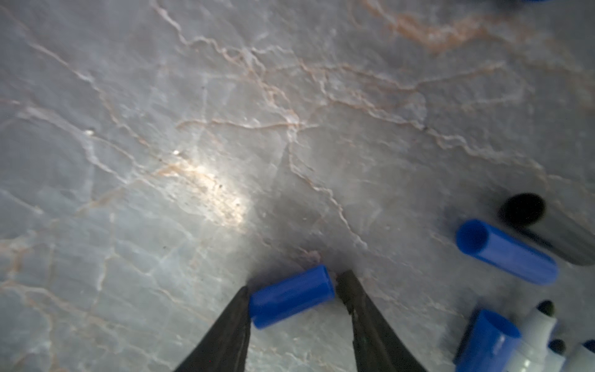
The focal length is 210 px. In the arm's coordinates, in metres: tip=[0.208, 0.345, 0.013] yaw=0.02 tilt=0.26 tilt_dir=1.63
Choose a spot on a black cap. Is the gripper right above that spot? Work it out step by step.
Black cap: pixel (523, 209)
Where the gripper would land: (298, 298)
Offset right in the picture: about 0.086 m
Offset up in the picture: about 0.041 m
Picture right, in the arm's axes = (cos(yaw), sin(yaw)) = (cos(0.02), sin(0.02)) = (1.000, 0.020)
Picture up, in the arm's axes = (-sin(yaw), cos(yaw)) = (-0.020, 1.000)
Move = offset right * picture right + offset up * picture up = 0.086 * (1.000, 0.020) + 0.041 * (-0.020, 1.000) = (0.085, 0.043) m
New position = tip + move = (0.208, 0.345) + (0.085, 0.043) = (0.293, 0.388) m
Distance to move = sqrt(0.085^2 + 0.043^2) = 0.095 m
Lined up (within 0.02 m)? 0.095 >= 0.02, so no
